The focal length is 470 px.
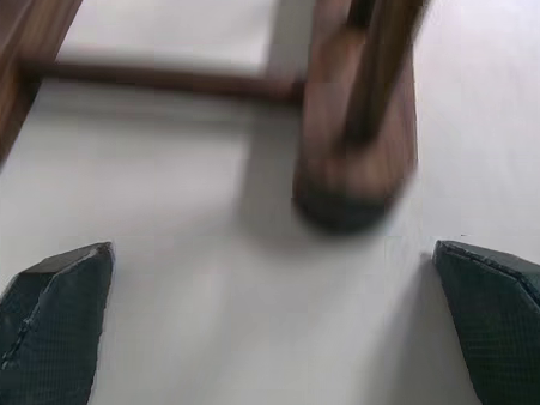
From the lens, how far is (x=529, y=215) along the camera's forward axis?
11.5cm

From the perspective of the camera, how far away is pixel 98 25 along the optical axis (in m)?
0.14

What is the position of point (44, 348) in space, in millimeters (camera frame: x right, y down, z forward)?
(-33, 21, 66)

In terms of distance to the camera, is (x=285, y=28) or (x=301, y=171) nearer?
(x=301, y=171)

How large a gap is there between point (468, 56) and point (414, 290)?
76mm

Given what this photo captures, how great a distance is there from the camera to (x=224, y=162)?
11.5cm

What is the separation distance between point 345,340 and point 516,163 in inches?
2.55

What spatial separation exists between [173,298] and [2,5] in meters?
0.09

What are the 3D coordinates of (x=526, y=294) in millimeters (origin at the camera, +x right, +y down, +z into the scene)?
(39, 14, 74)

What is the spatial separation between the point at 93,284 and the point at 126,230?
0.067 ft

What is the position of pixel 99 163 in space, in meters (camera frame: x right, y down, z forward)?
(-0.042, -0.010, 0.115)

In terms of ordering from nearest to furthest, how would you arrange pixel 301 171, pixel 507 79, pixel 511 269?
pixel 511 269 → pixel 301 171 → pixel 507 79

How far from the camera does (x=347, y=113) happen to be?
99 mm

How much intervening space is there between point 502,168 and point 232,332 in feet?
0.26

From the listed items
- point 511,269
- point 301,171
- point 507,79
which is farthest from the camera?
point 507,79

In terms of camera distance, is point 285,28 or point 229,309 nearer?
point 229,309

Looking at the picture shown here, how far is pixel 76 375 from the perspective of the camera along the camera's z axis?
0.08 m

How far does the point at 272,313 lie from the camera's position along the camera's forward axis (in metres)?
0.10

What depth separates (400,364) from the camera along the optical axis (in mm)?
95

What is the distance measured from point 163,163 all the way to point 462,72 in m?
0.09

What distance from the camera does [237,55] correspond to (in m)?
0.14

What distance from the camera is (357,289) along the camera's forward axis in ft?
0.34
